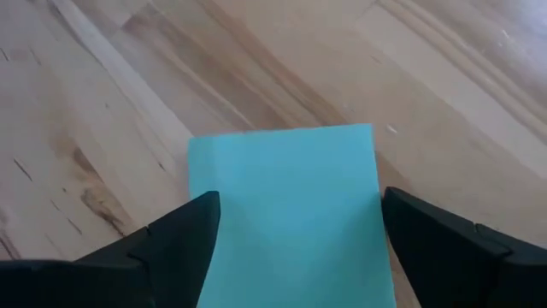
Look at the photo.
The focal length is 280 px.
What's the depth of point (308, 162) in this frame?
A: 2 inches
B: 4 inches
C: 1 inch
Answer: B
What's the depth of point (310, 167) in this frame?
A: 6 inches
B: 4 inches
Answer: B
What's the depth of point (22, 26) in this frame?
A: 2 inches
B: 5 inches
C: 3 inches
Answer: B
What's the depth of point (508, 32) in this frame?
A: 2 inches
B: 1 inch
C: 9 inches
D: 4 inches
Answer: D
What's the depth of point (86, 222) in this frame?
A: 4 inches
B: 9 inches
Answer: A
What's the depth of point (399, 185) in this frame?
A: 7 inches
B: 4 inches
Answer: B
